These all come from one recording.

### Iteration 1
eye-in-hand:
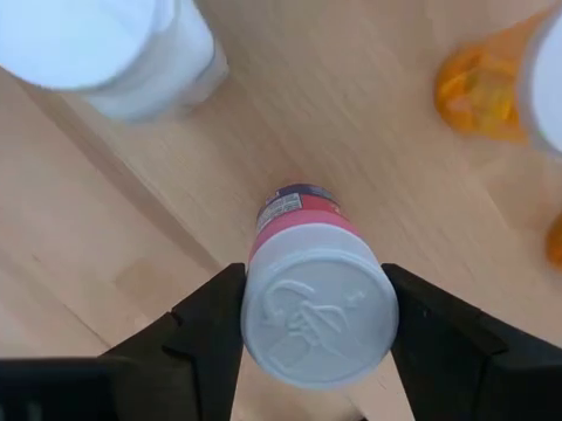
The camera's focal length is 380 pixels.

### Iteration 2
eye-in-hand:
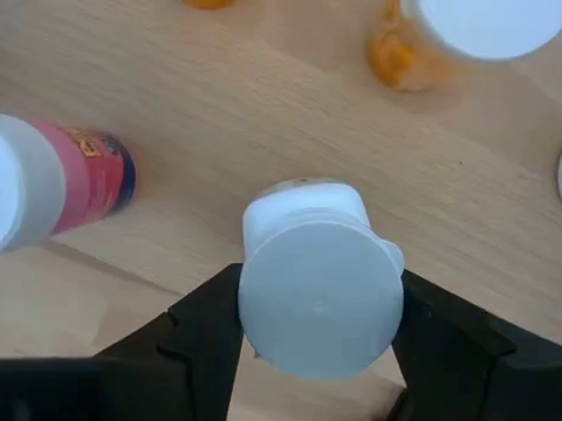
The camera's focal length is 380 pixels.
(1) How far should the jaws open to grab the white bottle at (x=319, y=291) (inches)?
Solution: 1.5 in
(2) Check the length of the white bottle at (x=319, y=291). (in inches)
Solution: 2.1 in
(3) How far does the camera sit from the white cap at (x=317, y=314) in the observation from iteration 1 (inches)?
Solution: 3.5 in
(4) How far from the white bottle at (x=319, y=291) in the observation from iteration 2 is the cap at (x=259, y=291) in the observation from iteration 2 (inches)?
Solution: 0.5 in
